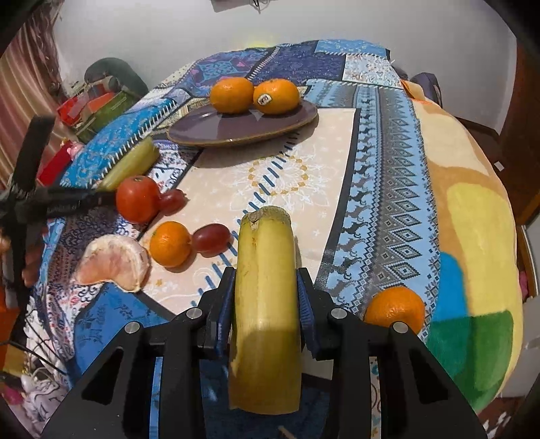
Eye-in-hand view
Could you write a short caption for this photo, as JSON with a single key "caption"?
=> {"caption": "Black robot grippers over a table with a colourful patterned cloth, scattered with fruit-like items"}
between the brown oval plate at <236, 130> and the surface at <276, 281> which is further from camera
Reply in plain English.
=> The brown oval plate at <236, 130> lies farther out.
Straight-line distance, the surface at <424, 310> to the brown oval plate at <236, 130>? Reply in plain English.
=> It's about 263 mm.
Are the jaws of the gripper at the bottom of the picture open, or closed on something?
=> Closed on a yellow object
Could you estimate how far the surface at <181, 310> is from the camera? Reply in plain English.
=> 126 mm or so.
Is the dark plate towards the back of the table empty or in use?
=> In use, with two orange fruits on it
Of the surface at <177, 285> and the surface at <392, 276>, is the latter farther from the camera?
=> Nope.
